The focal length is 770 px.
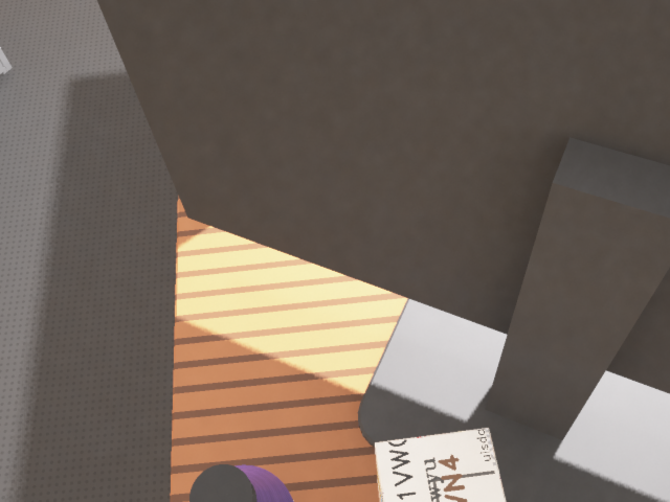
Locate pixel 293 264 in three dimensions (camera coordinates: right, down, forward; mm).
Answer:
(-34, 11, 625)

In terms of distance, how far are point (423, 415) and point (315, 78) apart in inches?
10.86

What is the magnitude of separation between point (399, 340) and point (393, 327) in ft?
0.061

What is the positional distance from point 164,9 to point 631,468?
0.409m

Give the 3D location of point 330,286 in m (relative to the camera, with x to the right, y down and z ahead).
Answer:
(-0.004, 0.028, 0.612)

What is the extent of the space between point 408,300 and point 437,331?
33 mm

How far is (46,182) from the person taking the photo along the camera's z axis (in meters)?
1.832

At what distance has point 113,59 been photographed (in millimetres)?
2032

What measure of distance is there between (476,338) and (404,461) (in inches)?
7.98

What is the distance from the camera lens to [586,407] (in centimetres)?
53.8

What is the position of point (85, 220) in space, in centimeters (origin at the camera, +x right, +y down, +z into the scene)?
(-57.9, -7.2, 176.7)

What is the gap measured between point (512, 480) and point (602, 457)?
63 mm

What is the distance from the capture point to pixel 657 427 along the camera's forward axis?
528 millimetres

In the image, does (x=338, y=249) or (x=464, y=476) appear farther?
(x=338, y=249)

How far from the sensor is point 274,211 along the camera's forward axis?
19.35 inches

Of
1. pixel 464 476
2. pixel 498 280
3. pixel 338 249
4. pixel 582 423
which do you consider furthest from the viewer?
pixel 582 423

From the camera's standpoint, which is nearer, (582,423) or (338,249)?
(338,249)

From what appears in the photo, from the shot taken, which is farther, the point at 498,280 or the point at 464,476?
the point at 498,280

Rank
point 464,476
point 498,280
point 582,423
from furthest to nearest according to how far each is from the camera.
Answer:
point 582,423 → point 498,280 → point 464,476

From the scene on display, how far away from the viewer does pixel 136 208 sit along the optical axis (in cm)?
177.4

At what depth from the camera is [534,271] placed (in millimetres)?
370

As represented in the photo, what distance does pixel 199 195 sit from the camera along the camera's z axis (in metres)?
0.518

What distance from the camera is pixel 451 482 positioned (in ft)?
1.238
